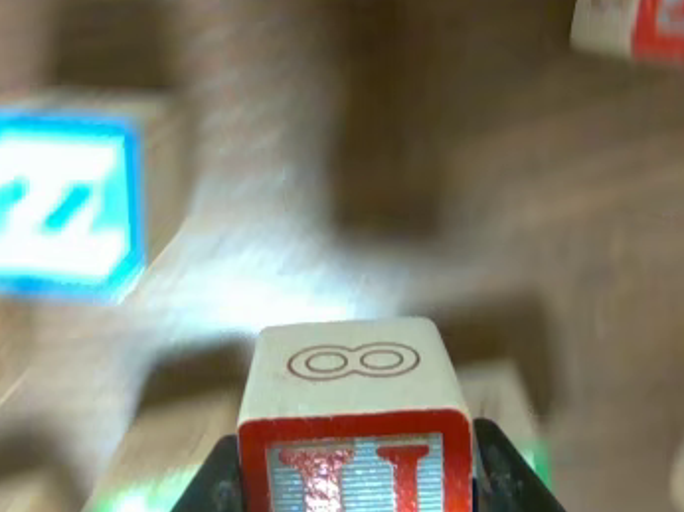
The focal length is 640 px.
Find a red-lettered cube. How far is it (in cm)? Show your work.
Location: (356, 429)
Endpoints: (241, 468), (472, 454)
Apparent size = √((472 - 241)² + (468 - 454)²) = 231 px
Physical size ≈ 3.0 cm
Distance = focal length · physical size / apparent size = 640 · 3.0 / 231 = 8.3 cm
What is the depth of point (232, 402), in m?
0.154
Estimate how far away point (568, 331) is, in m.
0.147
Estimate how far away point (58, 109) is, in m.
0.124
